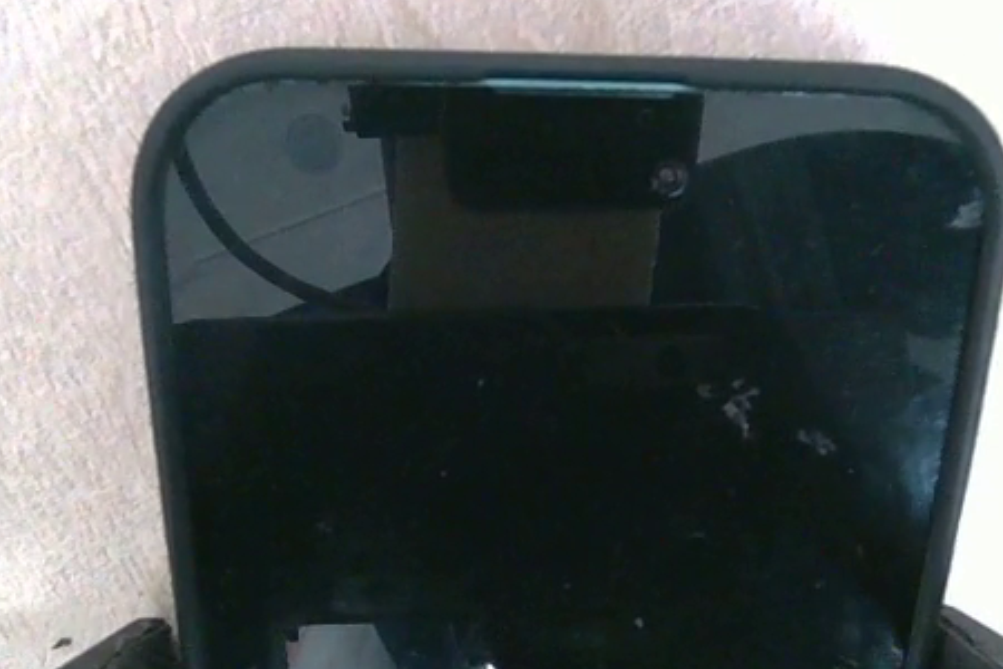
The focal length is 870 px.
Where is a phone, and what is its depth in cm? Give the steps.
Position in the image: (567, 371)
Endpoints: (161, 472), (966, 472)
Size in the image = 966 - 161 = 805 px
True size ≈ 7.5 cm
Depth = focal length × true size / size in the image = 870 × 7.5 / 805 = 8.1 cm
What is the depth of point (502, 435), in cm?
7.9
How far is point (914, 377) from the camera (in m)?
0.078
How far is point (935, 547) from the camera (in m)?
0.083
